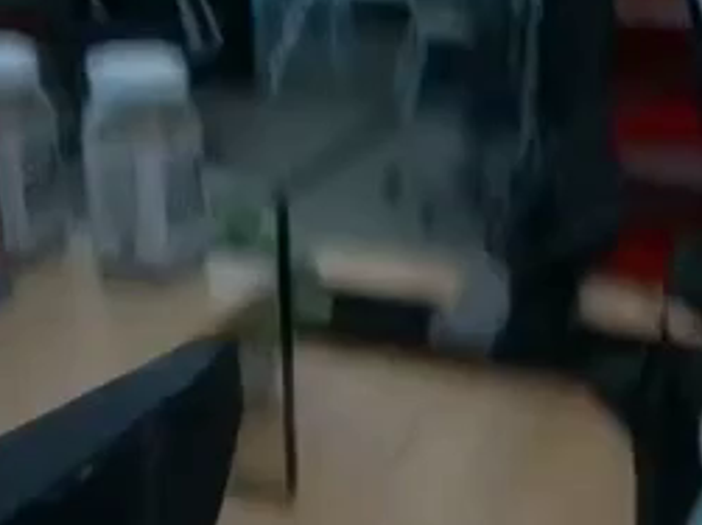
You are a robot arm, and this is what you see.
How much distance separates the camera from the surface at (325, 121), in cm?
About 408.5 centimetres.
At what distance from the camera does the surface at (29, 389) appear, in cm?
Somewhere near 38.2 centimetres.
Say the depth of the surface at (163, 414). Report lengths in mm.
Approximately 89 millimetres.
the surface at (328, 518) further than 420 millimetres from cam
Yes
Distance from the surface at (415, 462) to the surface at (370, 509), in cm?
Roughly 5.4 centimetres in a straight line.
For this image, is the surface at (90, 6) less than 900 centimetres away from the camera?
Yes
